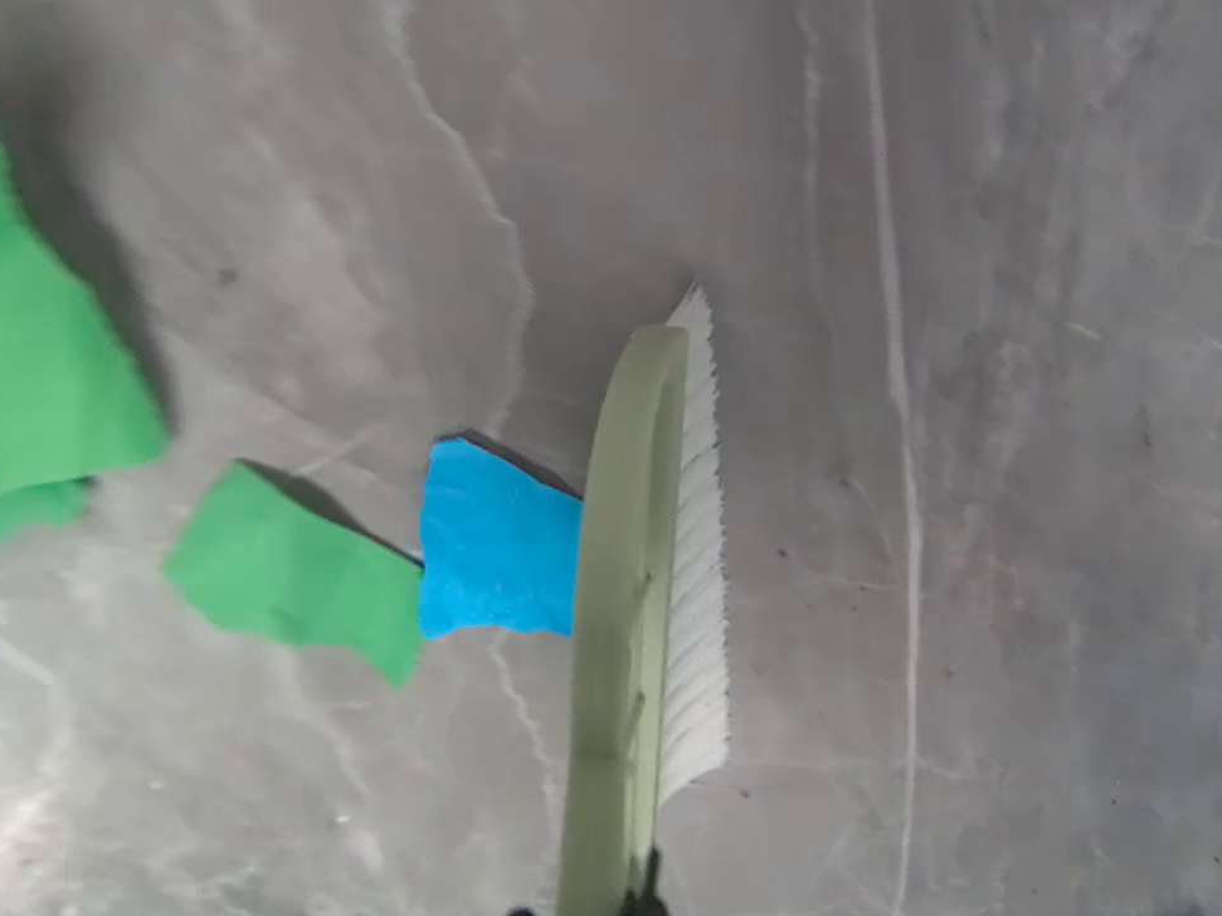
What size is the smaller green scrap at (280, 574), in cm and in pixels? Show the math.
Physical size: about 4.9 cm
Edges: (190, 522), (418, 654)
Size in the image = sqrt((418 - 190)^2 + (654 - 522)^2) = 263 px
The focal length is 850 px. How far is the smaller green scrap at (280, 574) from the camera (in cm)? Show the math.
Depth = focal length * physical size / size in the image = 850 * 4.9 / 263 = 15.8 cm
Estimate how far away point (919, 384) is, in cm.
20.9
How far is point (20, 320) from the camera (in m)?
0.120
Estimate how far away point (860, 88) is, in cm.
18.2
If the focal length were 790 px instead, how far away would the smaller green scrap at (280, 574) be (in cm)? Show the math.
Depth = focal length * physical size / size in the image = 790 * 4.9 / 263 = 14.7 cm
